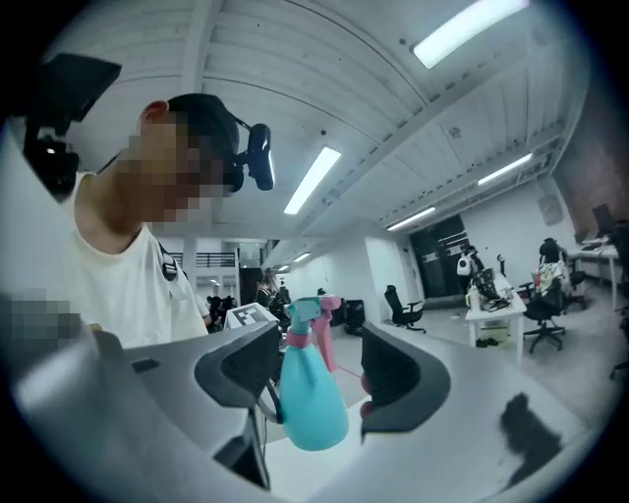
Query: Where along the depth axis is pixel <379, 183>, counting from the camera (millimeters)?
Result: 2462 millimeters
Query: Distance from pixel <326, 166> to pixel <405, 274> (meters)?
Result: 4.141 meters
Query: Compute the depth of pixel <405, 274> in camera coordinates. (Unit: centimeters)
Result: 420.4 centimeters
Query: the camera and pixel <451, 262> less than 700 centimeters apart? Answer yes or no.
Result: yes
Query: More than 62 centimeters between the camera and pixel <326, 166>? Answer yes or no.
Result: yes
